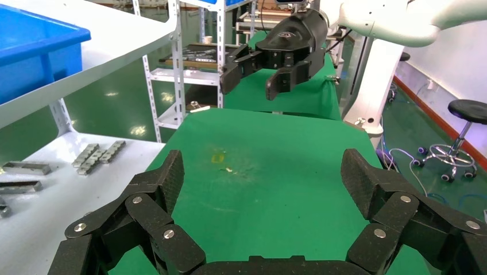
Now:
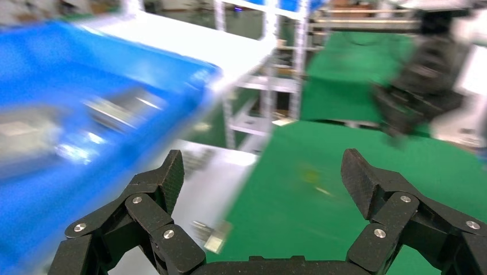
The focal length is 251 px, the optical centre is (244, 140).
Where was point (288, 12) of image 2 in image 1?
[207, 4]
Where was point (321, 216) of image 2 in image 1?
[224, 193]
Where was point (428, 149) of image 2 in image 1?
[326, 128]
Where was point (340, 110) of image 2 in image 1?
[261, 101]
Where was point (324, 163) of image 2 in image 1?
[233, 145]
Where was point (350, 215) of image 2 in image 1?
[251, 190]
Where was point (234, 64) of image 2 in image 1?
[127, 40]
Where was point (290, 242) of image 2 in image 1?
[189, 220]
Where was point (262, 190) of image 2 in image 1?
hidden
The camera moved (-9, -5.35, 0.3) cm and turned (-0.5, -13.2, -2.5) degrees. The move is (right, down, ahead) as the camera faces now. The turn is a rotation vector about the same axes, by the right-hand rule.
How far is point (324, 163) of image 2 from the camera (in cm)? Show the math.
In image 1: (233, 145)
Lens distortion: small
Corrected for the turn = (233, 145) rotated by (0.5, 13.2, 2.5) degrees = (291, 144)
Shift in x = 291 - 324 = -33 px
Pixels from centre = 291 - 244 = 47 px
Depth = (focal length · move right - pixels from centre · move ahead) / shift = (251 · (-9) - 47 · 0.3) / (-33) = (-2259 - 14.1) / (-33) = -2273.1 / (-33) = 68.9 cm
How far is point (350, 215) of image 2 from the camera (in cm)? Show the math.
In image 1: (251, 190)
Lens distortion: small
Corrected for the turn = (251, 190) rotated by (0.5, 13.2, 2.5) degrees = (308, 191)
Shift in x = 308 - 350 = -42 px
Pixels from centre = 308 - 244 = 64 px
Depth = (focal length · move right - pixels from centre · move ahead) / shift = (251 · (-9) - 64 · 0.3) / (-42) = (-2259 - 19.2) / (-42) = -2278.2 / (-42) = 54.2 cm
